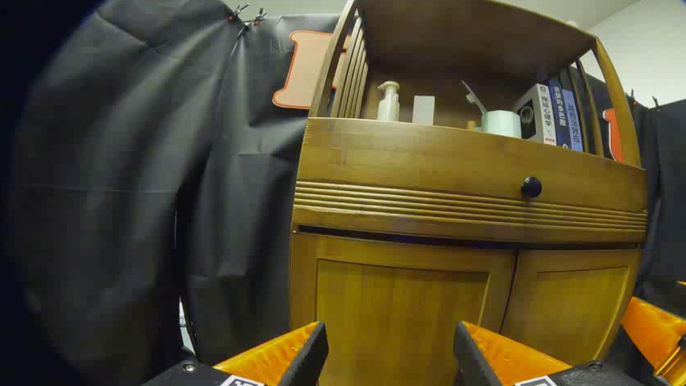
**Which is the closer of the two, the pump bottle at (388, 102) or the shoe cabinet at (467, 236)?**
the shoe cabinet

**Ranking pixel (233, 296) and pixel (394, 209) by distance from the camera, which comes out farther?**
Pixel (233, 296).

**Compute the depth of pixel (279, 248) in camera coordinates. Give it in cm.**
66.3cm from the camera.

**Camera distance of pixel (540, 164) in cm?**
Its depth is about 25.5cm.

